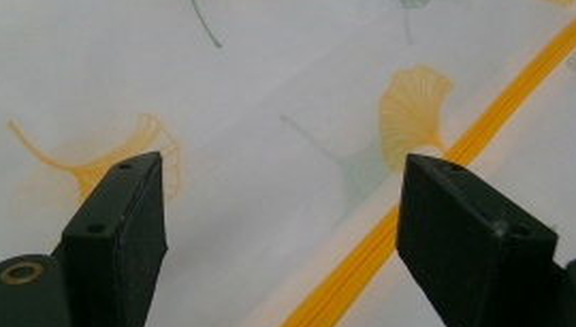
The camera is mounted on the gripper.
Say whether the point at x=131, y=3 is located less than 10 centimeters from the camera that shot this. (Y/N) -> N
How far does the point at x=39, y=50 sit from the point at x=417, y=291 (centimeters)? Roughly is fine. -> 17 centimeters
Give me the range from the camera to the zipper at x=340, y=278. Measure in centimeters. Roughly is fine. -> 17 centimeters
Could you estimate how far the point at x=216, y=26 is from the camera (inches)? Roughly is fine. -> 8 inches
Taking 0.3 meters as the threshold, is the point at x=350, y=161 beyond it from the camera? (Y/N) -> N
